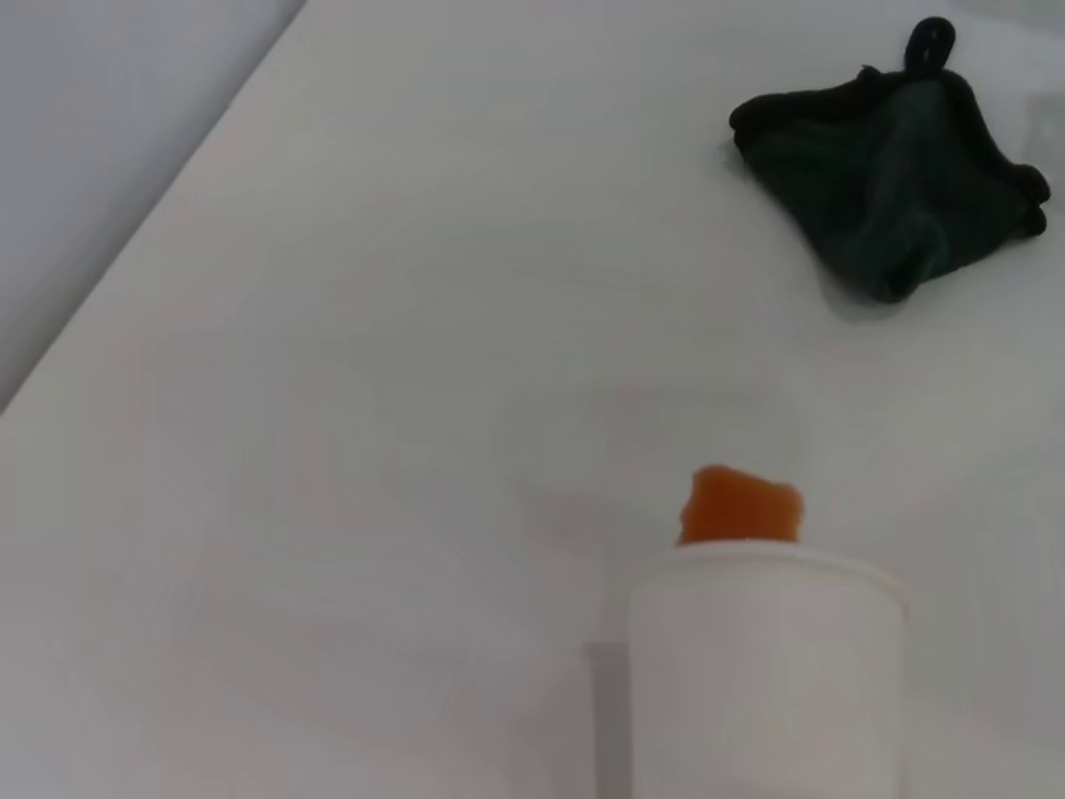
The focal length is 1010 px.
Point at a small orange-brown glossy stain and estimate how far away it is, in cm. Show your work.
Position in the image: (739, 505)
Endpoints: (687, 505), (803, 502)
Size in the image = √((803 - 687)² + (505 - 502)²) = 116 px
Real size ≈ 3.6 cm
Depth = focal length · real size / size in the image = 1010 · 3.6 / 116 = 31.3 cm
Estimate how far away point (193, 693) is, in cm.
30.5
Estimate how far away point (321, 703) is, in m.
0.297
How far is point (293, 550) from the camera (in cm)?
33.2
